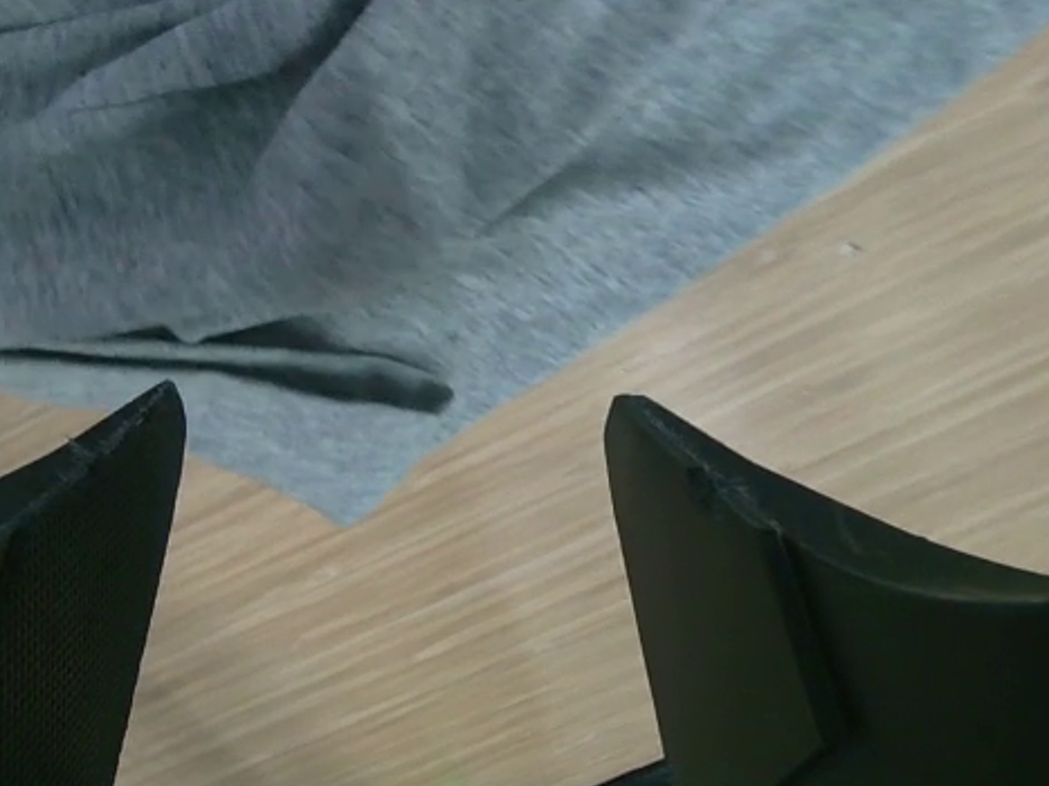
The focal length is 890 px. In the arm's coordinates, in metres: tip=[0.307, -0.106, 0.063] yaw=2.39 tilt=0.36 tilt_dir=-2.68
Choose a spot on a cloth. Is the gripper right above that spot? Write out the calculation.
Cloth: at (313, 90)
Going straight down, the gripper lands at: (379, 293)
Gap right in the image ~ -0.012 m
Gap up in the image ~ 0.053 m
Image right, in the arm's axes = (cos(yaw), sin(yaw)) = (cos(2.39), sin(2.39)) = (-0.731, 0.683)
Image up, in the arm's axes = (-sin(yaw), cos(yaw)) = (-0.683, -0.731)
Move = gap right * image right + gap up * image up = -0.012 * (-0.731, 0.683) + 0.053 * (-0.683, -0.731) = (-0.027, -0.047) m
New position = tip + move = (0.307, -0.106) + (-0.027, -0.047) = (0.280, -0.153) m
Distance to move = sqrt((-0.027)**2 + (-0.047)**2) = 0.054 m
Lined up (within 0.02 m)? 0.054 >= 0.02, so no
